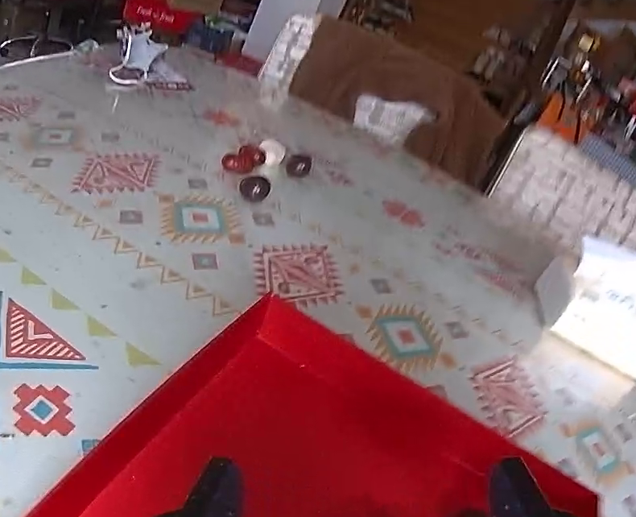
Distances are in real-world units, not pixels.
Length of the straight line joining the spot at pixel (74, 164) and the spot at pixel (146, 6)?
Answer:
around 249.9 centimetres
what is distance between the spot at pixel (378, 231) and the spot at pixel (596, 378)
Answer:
around 26.1 centimetres
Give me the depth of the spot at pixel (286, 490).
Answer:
around 21.6 centimetres
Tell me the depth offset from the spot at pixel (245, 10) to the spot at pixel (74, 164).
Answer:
around -216.2 centimetres
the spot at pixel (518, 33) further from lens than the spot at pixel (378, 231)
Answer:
yes
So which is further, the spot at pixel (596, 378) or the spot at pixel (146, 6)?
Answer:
the spot at pixel (146, 6)
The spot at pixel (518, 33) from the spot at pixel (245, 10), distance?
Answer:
around 227.7 centimetres
